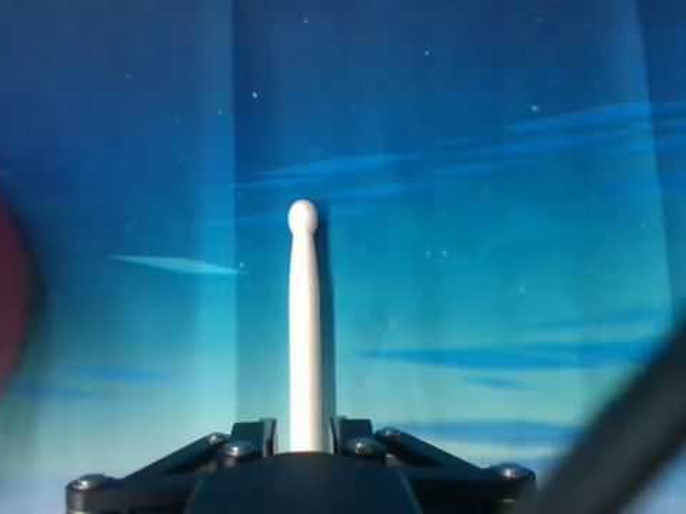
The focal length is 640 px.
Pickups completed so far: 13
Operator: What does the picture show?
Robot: A white stick with a rounded tip, like a drumstick, lies at the jaws of a black gripper over a blue sky-patterned surface.
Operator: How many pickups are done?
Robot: 13 pickups
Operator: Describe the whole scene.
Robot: A black gripper reaches in from the bottom edge, with a white round-tipped stick pointing up from between its jaws. Behind it is a creased surface printed with a blue and teal sky, streaky clouds and small pale specks. A dark red curved shape shows at the left edge, and a blurry black bar crosses the lower right corner.
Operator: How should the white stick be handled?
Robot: Grip it firmly around its shaft and keep the rounded tip clear of other things.
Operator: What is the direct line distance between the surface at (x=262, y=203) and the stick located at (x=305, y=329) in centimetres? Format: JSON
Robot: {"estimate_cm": 6.7}
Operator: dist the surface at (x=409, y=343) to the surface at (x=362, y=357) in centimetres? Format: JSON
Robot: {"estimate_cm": 2.5}
